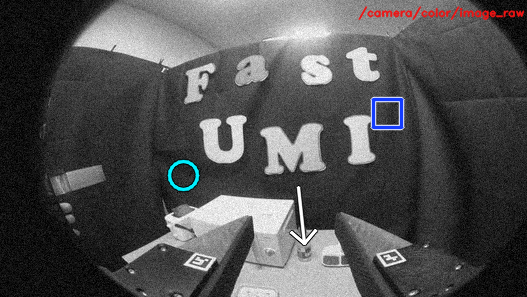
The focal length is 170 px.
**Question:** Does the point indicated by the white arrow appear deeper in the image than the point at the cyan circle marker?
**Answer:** no

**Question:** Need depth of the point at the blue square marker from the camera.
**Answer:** 0.708 m

